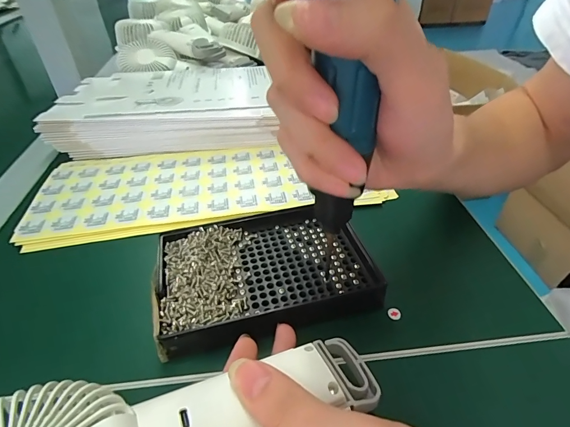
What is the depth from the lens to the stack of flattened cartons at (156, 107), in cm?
44.1
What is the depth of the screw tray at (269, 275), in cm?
24.5
